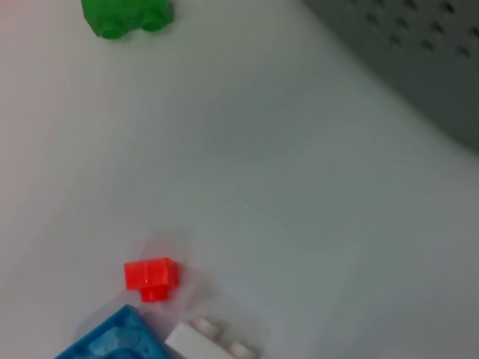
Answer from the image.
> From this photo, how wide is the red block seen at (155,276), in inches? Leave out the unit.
0.7
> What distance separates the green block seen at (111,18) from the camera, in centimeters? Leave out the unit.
21.2
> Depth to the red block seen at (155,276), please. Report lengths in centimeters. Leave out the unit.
19.5
